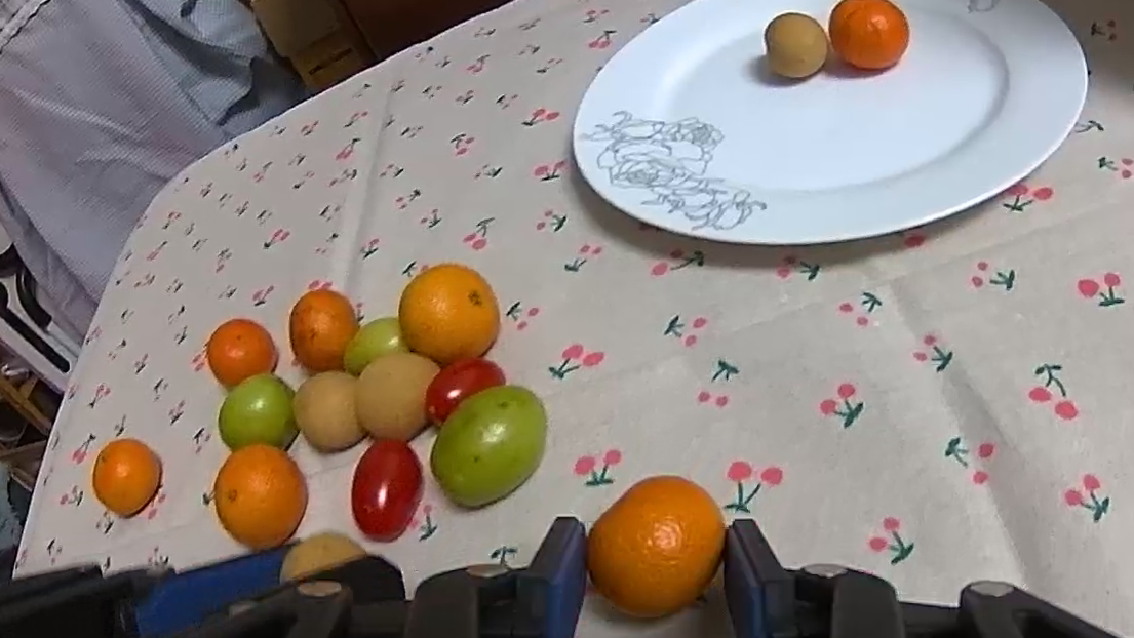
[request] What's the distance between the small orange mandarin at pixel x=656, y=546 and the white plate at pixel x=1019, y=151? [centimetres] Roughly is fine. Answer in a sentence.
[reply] The white plate lies at a distance from the small orange mandarin of about 17 centimeters.
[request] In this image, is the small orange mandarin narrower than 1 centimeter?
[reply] Nope.
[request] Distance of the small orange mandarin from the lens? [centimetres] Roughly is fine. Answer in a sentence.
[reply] Looking through the camera, the small orange mandarin is about 14 centimeters away.
